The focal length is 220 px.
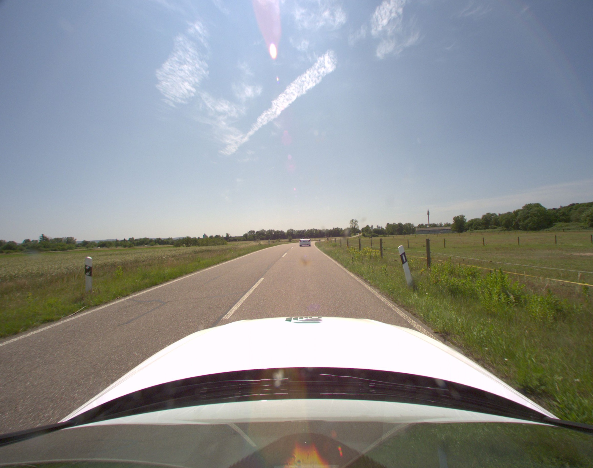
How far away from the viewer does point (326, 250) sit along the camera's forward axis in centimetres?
1934

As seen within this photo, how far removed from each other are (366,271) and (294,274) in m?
2.67

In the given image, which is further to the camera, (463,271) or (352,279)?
(352,279)

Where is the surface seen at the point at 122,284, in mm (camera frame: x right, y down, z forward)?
(-5390, 1546, 6719)

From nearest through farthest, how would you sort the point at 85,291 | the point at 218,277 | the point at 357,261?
the point at 85,291 < the point at 218,277 < the point at 357,261

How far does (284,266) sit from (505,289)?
27.0ft

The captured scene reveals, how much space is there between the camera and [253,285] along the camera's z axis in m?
6.98

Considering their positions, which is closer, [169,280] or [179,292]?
[179,292]

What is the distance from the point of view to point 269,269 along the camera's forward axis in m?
10.2

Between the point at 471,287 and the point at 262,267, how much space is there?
835 cm

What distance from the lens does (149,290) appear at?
6.62 m

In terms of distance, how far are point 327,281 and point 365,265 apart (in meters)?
2.77

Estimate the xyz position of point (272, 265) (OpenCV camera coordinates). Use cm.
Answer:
(-149, 167, 1155)

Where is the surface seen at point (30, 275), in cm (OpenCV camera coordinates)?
(-1278, 200, 1050)

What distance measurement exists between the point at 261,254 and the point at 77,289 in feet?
41.1

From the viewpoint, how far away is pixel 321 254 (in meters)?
17.3

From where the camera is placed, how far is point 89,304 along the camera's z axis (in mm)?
5145

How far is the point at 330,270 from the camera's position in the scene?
9.43m

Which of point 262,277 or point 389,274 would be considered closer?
point 389,274

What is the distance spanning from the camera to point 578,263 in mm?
10222

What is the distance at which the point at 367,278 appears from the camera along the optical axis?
7331 millimetres

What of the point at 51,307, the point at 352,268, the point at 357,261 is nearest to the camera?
the point at 51,307

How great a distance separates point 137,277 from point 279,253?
11807 mm
